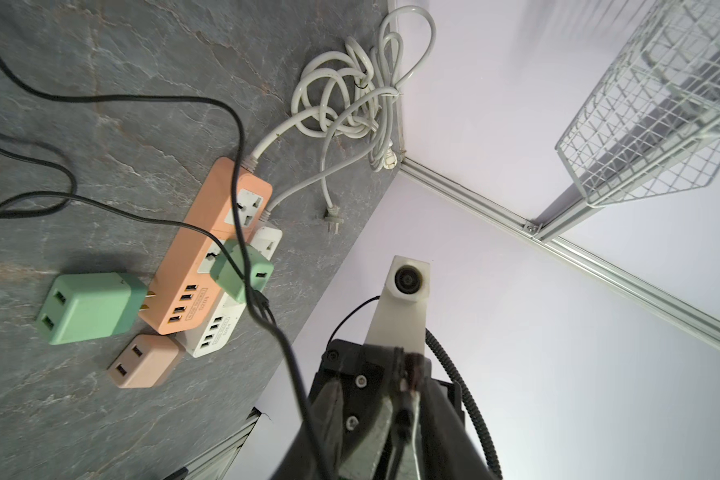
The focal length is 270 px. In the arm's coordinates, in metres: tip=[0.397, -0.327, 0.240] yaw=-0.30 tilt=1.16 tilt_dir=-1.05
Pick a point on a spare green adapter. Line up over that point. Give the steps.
Spare green adapter: pixel (91, 306)
Going straight down, the gripper lands at: (16, 138)
Gap right in the image ≈ -0.061 m, ignoring height (the point only appears right of the landing spot because of the viewpoint)
Gap up in the image ≈ -0.081 m
Image right, in the arm's axes = (cos(yaw), sin(yaw)) = (cos(-0.30), sin(-0.30)) = (0.955, -0.296)
Image up, in the arm's axes = (-sin(yaw), cos(yaw)) = (0.296, 0.955)
Move = gap right × image right + gap up × image up = -0.061 × (0.955, -0.296) + (-0.081) × (0.296, 0.955) = (-0.082, -0.059) m
Target = tip + move = (0.397, -0.327) + (-0.082, -0.059) = (0.315, -0.386) m
Distance to move = √((-0.082)² + (-0.059)²) = 0.101 m
Lined up to begin with (within 0.02 m)? 0.101 ≥ 0.02, so no
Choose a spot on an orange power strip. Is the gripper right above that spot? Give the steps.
Orange power strip: pixel (184, 270)
Going straight down, the gripper lands at: (16, 138)
Gap right in the image ≈ -0.013 m, ignoring height (the point only appears right of the landing spot because of the viewpoint)
Gap up in the image ≈ -0.122 m
Image right, in the arm's axes = (cos(yaw), sin(yaw)) = (cos(-0.30), sin(-0.30)) = (0.955, -0.296)
Image up, in the arm's axes = (-sin(yaw), cos(yaw)) = (0.296, 0.955)
Move = gap right × image right + gap up × image up = -0.013 × (0.955, -0.296) + (-0.122) × (0.296, 0.955) = (-0.049, -0.113) m
Target = tip + move = (0.397, -0.327) + (-0.049, -0.113) = (0.348, -0.440) m
Distance to move = √((-0.049)² + (-0.113)²) = 0.123 m
Lined up (within 0.02 m)? 0.123 ≥ 0.02, so no
